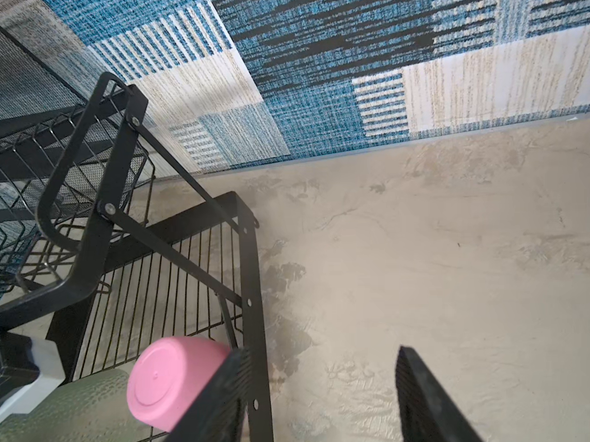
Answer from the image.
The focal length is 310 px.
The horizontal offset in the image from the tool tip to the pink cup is 11.8 cm to the left.
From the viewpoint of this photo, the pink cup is 25.4 cm away.
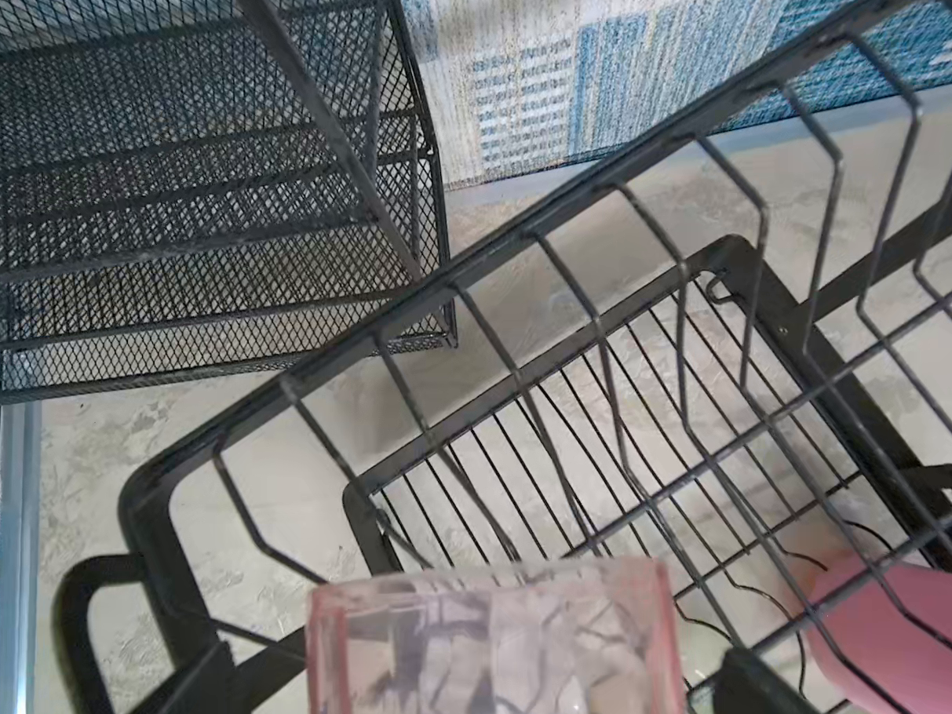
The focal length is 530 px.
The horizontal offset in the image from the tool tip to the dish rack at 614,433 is 10.2 cm to the right.
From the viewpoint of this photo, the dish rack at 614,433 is 36.2 cm away.
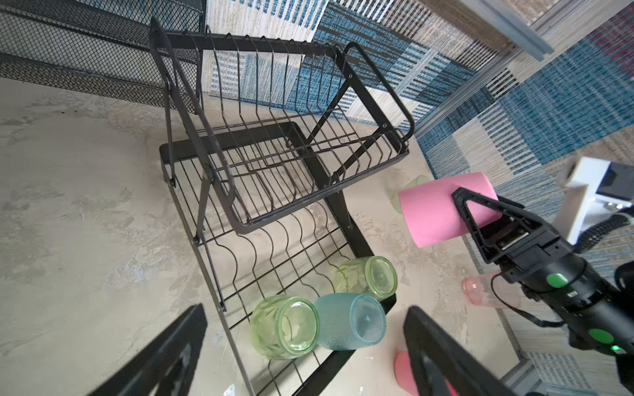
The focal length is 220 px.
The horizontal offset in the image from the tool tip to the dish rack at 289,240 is 2.5 cm to the left.
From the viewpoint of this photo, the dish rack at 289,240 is 42.8 cm away.
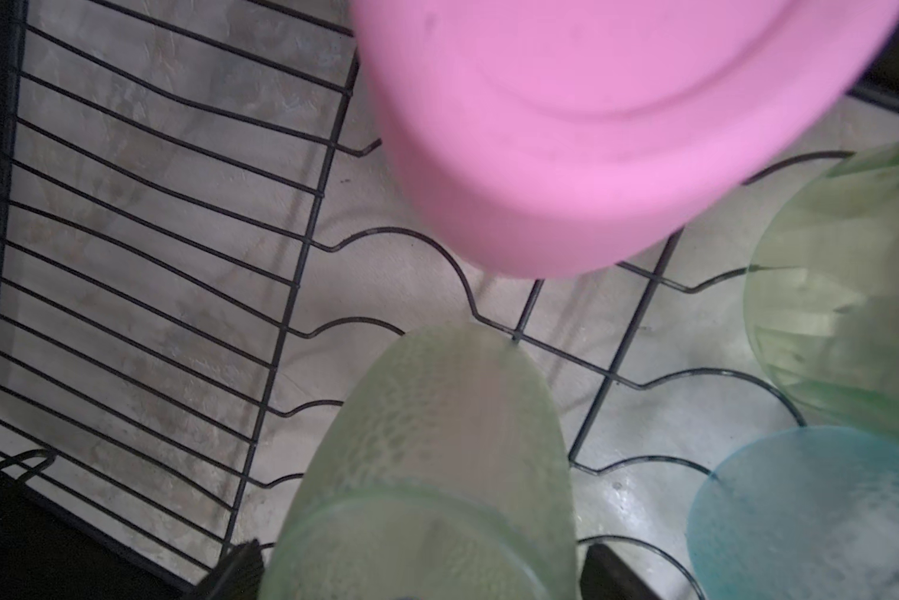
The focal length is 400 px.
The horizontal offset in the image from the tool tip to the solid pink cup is 1.8 cm to the right.
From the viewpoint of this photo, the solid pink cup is 4.4 cm away.
